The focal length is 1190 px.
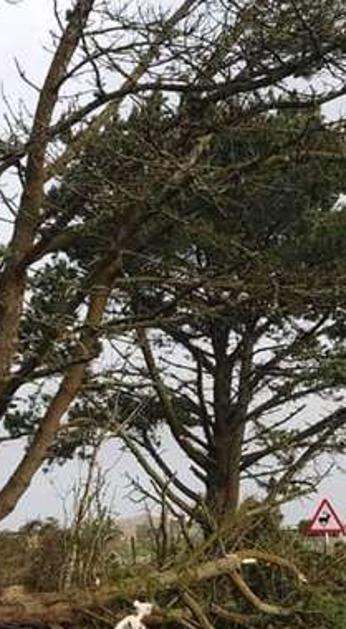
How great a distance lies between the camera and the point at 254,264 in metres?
13.6

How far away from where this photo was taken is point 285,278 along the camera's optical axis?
45.1 feet

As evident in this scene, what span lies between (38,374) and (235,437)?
1353cm

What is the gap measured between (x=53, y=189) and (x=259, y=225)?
6.15 metres

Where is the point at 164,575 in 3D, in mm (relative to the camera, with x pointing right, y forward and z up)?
(-107, 14704, -3253)

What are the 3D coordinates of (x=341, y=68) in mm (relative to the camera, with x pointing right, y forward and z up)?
(1580, 11295, 2290)

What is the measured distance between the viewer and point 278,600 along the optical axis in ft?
57.1

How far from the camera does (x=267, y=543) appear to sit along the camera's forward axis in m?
17.9

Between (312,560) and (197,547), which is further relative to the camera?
(312,560)

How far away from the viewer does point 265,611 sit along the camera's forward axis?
16646 mm

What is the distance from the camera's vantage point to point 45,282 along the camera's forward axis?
47.8 ft

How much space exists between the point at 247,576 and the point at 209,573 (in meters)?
2.10

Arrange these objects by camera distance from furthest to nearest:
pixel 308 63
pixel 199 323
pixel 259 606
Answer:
pixel 199 323 → pixel 259 606 → pixel 308 63

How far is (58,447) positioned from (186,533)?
5.28 metres

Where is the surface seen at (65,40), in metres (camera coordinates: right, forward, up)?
(-1.07, 12.20, 2.73)

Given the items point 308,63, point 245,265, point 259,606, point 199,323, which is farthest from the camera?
point 199,323

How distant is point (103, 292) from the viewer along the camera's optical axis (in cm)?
1232

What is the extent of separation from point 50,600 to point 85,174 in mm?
4941

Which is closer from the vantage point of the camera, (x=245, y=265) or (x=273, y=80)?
(x=273, y=80)

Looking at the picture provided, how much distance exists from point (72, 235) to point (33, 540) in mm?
4959

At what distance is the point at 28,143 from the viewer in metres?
11.7

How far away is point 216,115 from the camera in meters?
11.8
